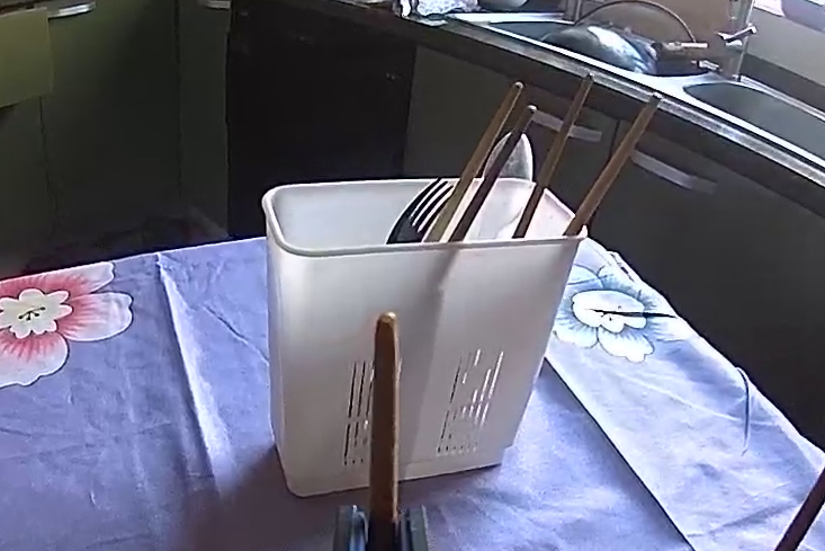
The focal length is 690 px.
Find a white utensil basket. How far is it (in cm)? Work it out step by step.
Location: (473, 305)
Edge pixels: (269, 340), (549, 330)
Apparent size = sqrt((549 - 269)^2 + (340 - 330)^2) = 280 px
Real size ≈ 13.8 cm
Distance from the camera = focal length * real size / apparent size = 690 * 13.8 / 280 = 34.0 cm
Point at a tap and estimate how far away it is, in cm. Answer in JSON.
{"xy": [742, 30], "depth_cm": 101.2}
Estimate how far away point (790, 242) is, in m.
0.75
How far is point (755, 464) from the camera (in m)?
0.43
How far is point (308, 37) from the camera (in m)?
1.30
